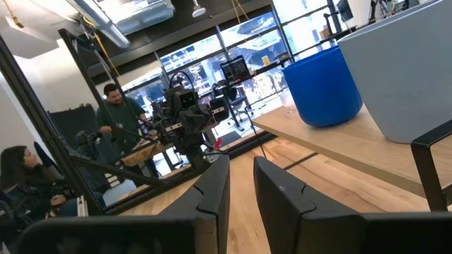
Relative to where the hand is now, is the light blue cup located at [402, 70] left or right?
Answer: Right, I think.
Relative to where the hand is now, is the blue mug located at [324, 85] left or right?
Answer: Right, I think.
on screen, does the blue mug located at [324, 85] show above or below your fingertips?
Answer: The blue mug located at [324, 85] appears above the fingertips in the picture.
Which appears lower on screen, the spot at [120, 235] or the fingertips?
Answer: The spot at [120, 235] is lower in the shot.
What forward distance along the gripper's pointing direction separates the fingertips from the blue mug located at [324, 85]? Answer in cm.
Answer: Roughly 17 cm.
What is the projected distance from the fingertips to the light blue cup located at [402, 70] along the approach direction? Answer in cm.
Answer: It's 7 cm.
